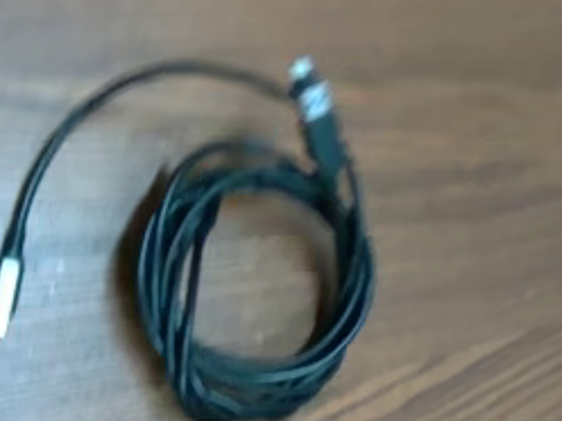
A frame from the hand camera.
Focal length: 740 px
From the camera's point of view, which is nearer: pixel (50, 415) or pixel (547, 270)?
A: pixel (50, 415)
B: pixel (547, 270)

A

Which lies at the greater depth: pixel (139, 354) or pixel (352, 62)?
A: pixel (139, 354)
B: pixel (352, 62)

B

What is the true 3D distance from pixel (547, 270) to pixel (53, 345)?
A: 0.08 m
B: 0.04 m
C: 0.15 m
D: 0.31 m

D

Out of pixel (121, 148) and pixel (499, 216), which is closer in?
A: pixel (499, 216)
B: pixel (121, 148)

B

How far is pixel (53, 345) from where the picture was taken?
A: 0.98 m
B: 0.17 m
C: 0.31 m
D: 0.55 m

C

